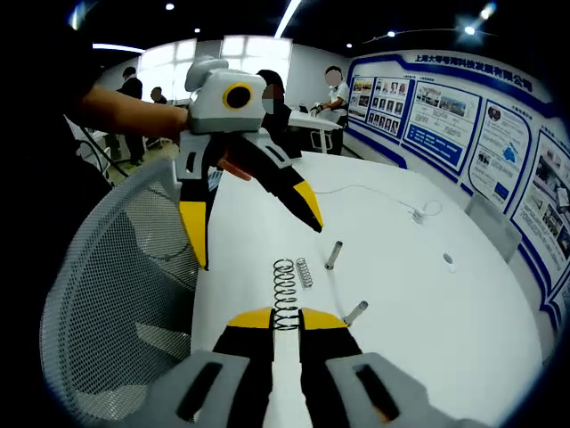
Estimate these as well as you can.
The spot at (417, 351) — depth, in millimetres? 189
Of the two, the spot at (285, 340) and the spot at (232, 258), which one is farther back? spot at (232, 258)
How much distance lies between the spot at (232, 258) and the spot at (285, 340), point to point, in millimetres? 162
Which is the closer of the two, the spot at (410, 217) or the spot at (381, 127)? spot at (410, 217)
